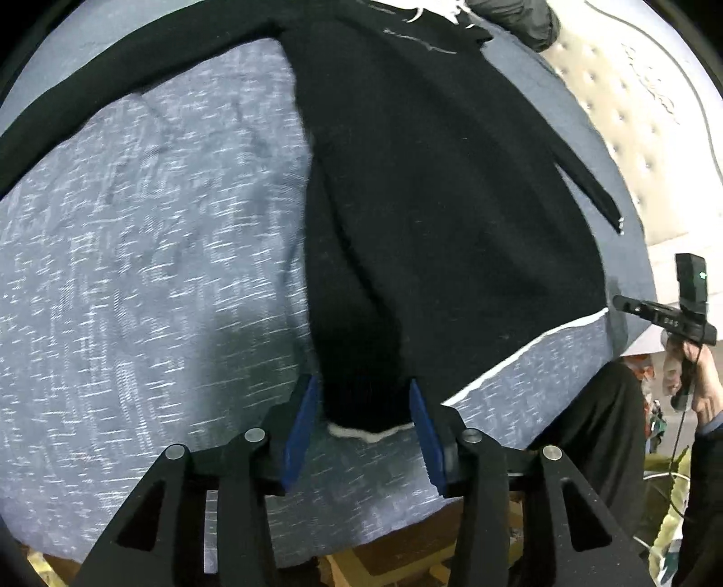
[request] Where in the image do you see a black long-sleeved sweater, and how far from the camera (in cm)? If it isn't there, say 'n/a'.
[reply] (x=443, y=190), 19.0 cm
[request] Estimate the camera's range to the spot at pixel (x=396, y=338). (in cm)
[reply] 14.6 cm
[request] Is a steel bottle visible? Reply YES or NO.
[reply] NO
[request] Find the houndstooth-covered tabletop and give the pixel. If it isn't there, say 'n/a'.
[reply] n/a
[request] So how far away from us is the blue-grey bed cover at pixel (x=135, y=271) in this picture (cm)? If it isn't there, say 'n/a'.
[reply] 11.1 cm
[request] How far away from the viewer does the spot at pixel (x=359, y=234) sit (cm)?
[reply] 15.4 cm
